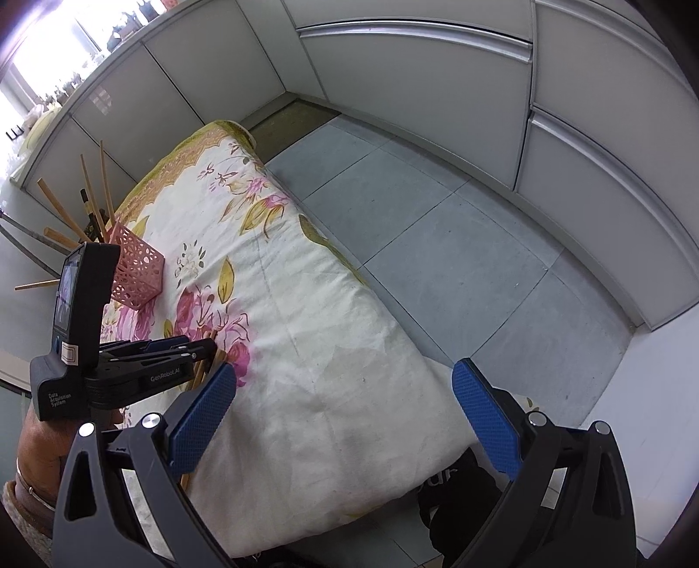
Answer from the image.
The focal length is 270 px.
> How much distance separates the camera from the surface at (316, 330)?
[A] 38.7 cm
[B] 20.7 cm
[B]
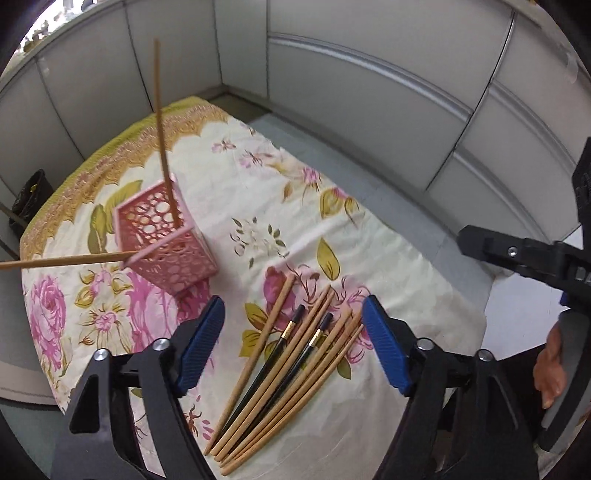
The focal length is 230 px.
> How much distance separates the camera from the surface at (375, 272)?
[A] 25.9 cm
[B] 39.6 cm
[A]
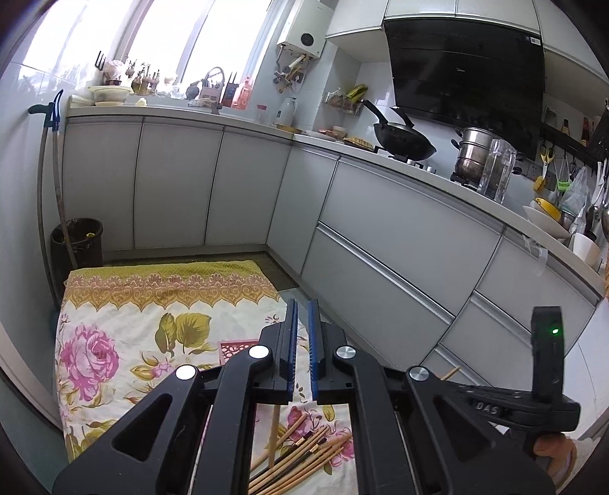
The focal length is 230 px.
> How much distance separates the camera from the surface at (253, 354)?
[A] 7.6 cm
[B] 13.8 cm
[A]
